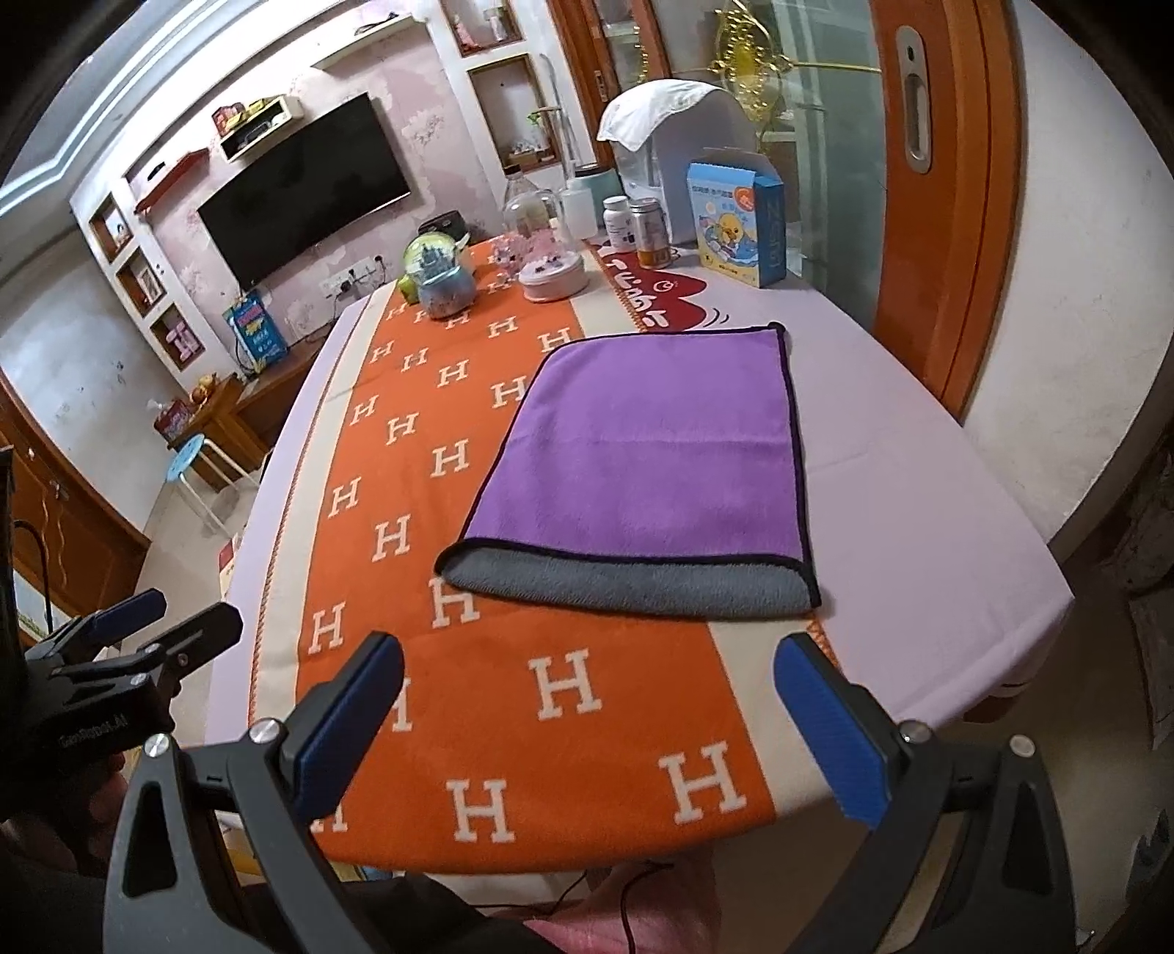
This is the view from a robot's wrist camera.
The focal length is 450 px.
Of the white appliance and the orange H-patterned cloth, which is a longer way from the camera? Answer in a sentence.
I'd go with the white appliance.
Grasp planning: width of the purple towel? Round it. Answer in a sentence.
That'd be about 29 cm.
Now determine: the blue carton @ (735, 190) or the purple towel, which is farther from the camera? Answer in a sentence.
That's the blue carton.
